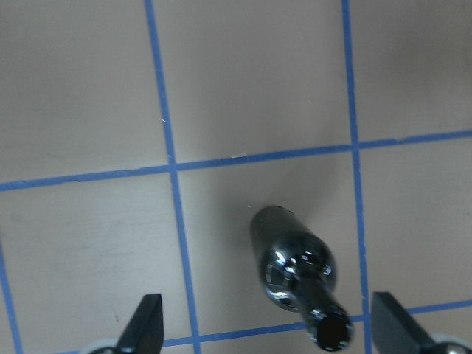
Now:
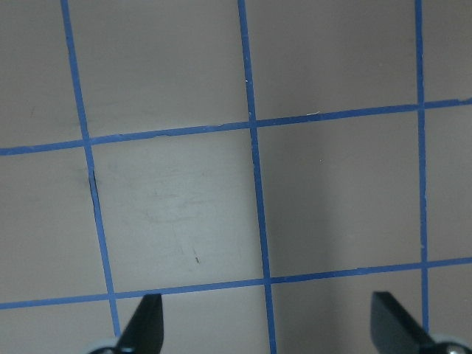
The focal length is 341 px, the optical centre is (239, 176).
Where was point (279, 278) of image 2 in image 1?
[210, 336]
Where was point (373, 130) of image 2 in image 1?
[305, 173]
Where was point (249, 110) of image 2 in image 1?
[168, 152]
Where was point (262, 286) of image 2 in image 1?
[191, 345]
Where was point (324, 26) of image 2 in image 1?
[247, 62]
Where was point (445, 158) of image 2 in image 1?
[383, 201]
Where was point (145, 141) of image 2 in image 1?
[53, 189]
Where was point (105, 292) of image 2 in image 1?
out of view
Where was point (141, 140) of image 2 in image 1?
[48, 187]
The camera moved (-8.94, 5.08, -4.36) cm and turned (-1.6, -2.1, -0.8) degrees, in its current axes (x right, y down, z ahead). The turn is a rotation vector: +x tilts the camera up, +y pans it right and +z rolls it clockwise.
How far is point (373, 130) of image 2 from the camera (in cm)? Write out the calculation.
In image 1: (305, 173)
Lens distortion: small
Corrected for the turn = (305, 173) rotated by (1.6, 2.1, 0.8) degrees = (318, 164)
Shift in x = 318 - 373 = -55 px
Pixels from centre = 318 - 239 = 79 px
Depth = (focal length * move right - pixels from centre * move ahead) / shift = (341 * (-8.94) - 79 * (-4.36)) / (-55) = (-3048.54 - (-344.44)) / (-55) = -2704.1 / (-55) = 49.2 cm
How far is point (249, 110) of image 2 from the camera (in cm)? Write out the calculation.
In image 1: (168, 152)
Lens distortion: small
Corrected for the turn = (168, 152) rotated by (1.6, 2.1, 0.8) degrees = (181, 142)
Shift in x = 181 - 249 = -68 px
Pixels from centre = 181 - 239 = -58 px
Depth = (focal length * move right - pixels from centre * move ahead) / shift = (341 * (-8.94) - (-58) * (-4.36)) / (-68) = (-3048.54 - 252.88) / (-68) = -3301.42 / (-68) = 48.6 cm
